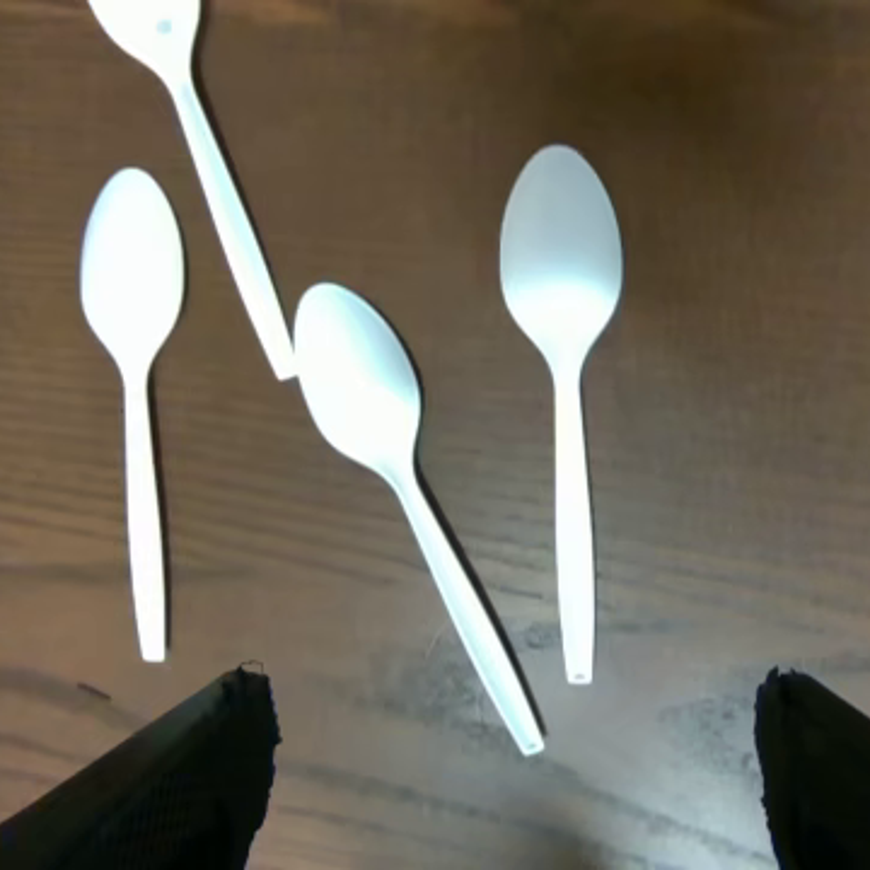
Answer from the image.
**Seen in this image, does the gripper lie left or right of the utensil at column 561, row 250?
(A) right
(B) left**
B

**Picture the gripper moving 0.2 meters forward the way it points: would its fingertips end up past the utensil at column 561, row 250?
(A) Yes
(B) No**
A

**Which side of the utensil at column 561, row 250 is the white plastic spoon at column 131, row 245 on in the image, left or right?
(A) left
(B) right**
A

